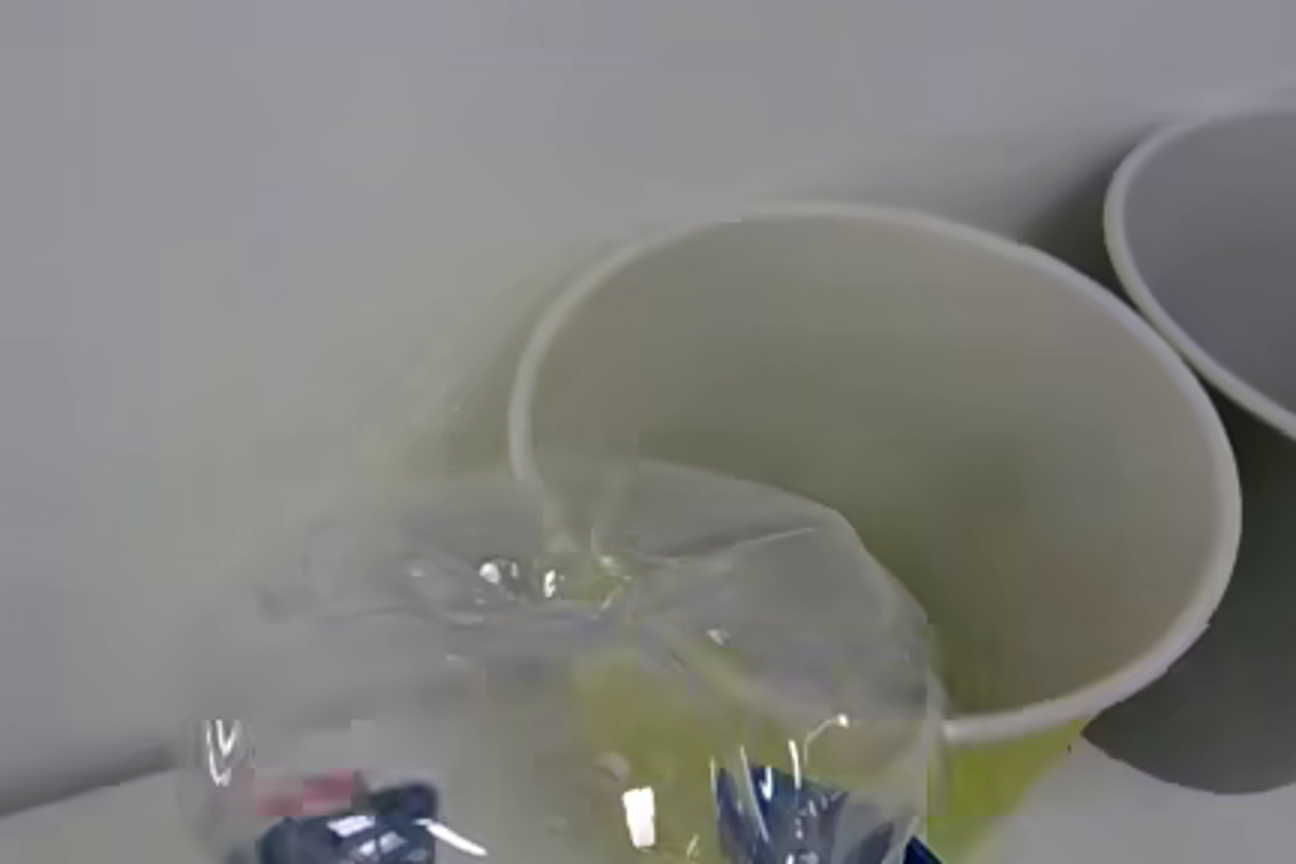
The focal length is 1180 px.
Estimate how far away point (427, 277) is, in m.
0.387
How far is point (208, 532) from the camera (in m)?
0.439
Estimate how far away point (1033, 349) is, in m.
0.399
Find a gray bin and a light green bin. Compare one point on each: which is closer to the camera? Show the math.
Gray bin: pixel (1225, 376), depth ≈ 35.9 cm
Light green bin: pixel (877, 463), depth ≈ 45.9 cm
Comparison: 35.9 < 45.9
Closer: gray bin
